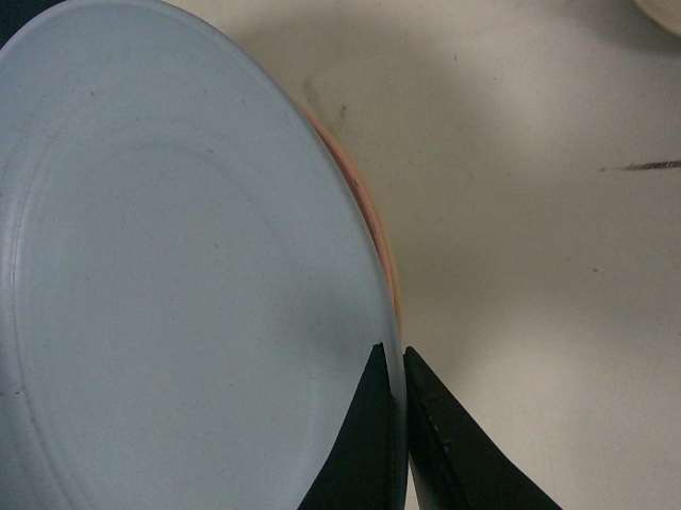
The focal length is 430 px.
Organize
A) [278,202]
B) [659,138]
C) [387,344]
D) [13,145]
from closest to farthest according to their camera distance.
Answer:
[387,344]
[278,202]
[659,138]
[13,145]

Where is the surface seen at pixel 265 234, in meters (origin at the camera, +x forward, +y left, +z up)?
(0.126, 0.022, 0.008)

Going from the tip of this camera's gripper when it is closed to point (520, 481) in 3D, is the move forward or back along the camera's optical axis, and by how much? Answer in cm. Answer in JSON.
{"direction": "back", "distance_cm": 3.9}

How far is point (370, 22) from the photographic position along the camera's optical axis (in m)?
0.195

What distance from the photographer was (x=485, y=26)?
173mm

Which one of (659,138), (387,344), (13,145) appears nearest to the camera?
(387,344)

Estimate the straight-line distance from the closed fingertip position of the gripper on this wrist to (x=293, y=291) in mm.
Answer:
34

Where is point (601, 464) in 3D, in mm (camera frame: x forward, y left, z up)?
(145, -90, -71)

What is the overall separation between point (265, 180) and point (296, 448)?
8.0 centimetres

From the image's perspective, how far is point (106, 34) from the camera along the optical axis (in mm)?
133

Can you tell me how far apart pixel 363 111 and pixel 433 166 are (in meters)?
0.043

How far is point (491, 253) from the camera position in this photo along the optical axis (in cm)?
16.3

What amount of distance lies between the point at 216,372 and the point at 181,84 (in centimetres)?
9.1

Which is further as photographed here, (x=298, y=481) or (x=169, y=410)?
(x=169, y=410)

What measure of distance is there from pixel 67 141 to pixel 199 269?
7.9cm

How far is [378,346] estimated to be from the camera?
9.5cm

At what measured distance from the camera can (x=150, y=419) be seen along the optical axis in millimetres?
153

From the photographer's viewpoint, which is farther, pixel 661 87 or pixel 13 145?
pixel 13 145

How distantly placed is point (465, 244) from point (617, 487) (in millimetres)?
98

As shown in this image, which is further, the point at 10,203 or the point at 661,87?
the point at 10,203

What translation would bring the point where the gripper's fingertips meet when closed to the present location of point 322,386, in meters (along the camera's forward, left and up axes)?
(0.021, 0.013, -0.014)

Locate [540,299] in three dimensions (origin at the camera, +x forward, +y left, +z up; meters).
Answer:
(0.155, -0.073, -0.014)

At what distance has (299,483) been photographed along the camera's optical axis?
0.126 meters

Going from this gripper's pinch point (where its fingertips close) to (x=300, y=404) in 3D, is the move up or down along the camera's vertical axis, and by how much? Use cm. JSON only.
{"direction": "down", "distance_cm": 2.0}

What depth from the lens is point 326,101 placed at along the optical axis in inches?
7.88

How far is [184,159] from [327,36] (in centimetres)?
10.9

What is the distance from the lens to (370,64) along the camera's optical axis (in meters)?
0.193
